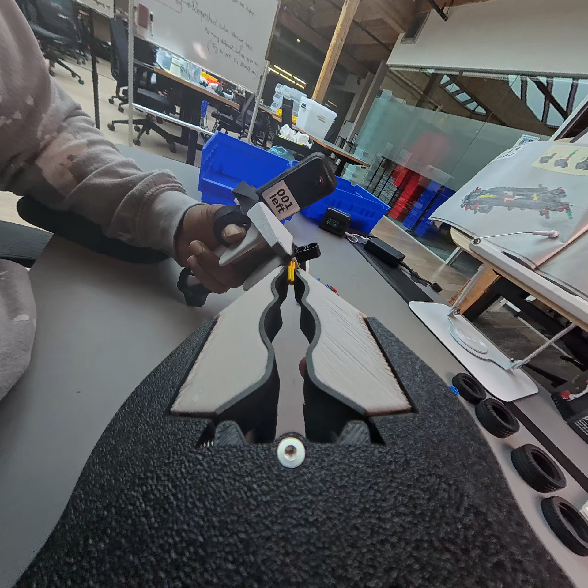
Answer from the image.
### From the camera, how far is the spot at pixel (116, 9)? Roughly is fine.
Close to 5 ft.

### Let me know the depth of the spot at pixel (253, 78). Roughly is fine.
7 ft or so.

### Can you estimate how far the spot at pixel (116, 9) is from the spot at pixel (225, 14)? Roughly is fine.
I'd say 2 ft.

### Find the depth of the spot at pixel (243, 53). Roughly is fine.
6 ft.

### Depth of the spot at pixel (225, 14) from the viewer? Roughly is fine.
6 ft or so.

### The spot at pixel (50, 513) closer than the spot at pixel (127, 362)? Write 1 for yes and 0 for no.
1

